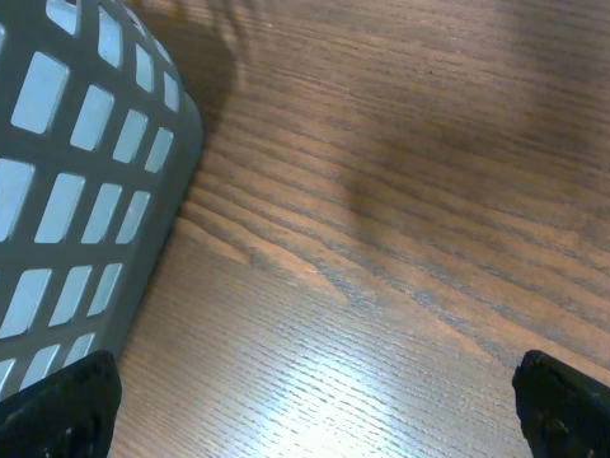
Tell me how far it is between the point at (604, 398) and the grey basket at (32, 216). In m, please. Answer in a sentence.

The point at (604, 398) and the grey basket at (32, 216) sit about 0.152 meters from each other.

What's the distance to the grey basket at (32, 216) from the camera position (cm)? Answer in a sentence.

The grey basket at (32, 216) is at a depth of 12.9 centimeters.

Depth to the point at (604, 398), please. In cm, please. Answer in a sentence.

The point at (604, 398) is at a depth of 6.9 centimeters.

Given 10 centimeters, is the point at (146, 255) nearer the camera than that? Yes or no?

No.

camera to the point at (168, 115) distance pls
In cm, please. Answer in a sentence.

The camera is separated from the point at (168, 115) by 18.5 centimeters.

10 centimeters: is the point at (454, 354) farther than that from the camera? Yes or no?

Yes.

